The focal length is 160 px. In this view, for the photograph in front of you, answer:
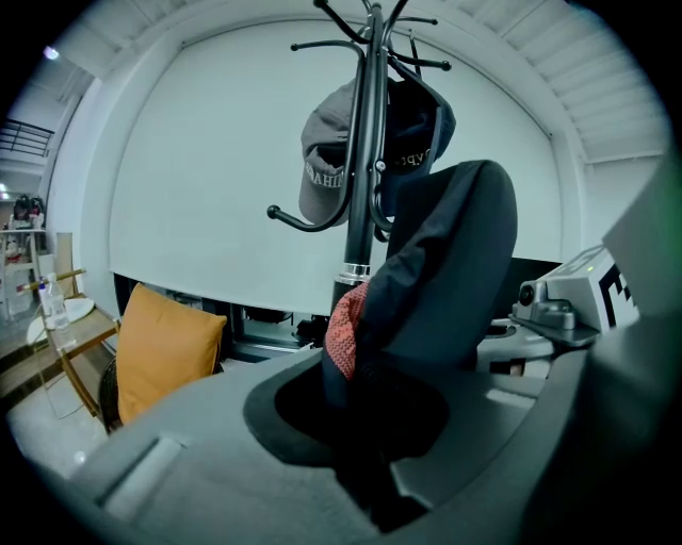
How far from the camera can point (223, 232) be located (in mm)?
513

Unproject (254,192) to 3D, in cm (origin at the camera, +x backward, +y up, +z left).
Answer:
(-50.6, 28.0, 31.2)

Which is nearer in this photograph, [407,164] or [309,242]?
[407,164]

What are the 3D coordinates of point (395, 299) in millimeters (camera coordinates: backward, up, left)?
(-98, -19, -35)

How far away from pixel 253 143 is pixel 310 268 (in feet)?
1.777

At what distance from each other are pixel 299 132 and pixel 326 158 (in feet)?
1.566

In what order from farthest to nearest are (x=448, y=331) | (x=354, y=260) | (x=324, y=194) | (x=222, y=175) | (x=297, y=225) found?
(x=222, y=175), (x=324, y=194), (x=297, y=225), (x=354, y=260), (x=448, y=331)

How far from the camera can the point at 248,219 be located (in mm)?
517

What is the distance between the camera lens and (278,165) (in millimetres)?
501

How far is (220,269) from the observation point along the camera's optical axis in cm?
52.8

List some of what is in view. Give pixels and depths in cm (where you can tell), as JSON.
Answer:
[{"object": "coat rack", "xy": [360, 193], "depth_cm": 16.9}, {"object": "dark garment", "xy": [452, 257]}]

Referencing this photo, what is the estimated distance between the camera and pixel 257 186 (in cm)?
50.5

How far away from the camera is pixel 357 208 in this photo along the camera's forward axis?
6.84 inches

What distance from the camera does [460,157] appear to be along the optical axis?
545 mm

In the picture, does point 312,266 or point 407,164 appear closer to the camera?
point 407,164

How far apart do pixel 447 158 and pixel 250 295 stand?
988 millimetres

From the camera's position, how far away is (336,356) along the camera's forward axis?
8.2 cm

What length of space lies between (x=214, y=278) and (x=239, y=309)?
0.358 metres
